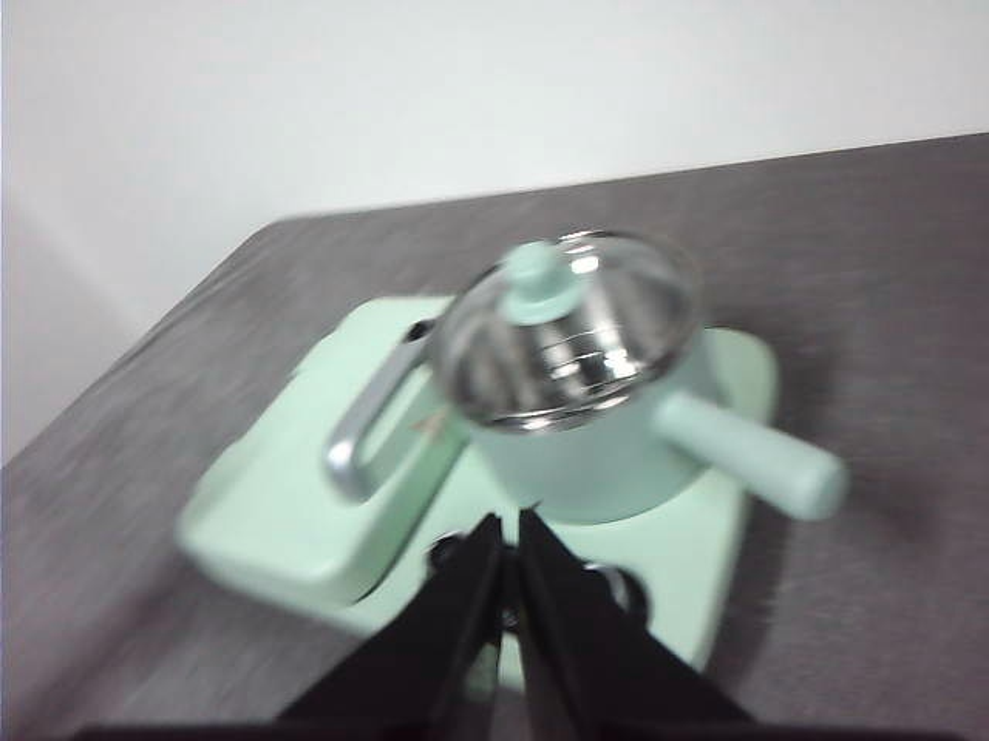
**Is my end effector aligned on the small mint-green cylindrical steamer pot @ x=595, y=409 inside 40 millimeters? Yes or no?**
no

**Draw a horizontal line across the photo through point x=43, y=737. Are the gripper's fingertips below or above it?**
above

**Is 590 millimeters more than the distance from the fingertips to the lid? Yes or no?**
yes

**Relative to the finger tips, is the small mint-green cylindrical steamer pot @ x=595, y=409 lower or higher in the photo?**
higher

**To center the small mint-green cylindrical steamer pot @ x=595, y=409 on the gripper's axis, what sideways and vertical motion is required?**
right 42 millimeters / down 66 millimeters

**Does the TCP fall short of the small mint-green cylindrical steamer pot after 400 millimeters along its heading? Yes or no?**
no

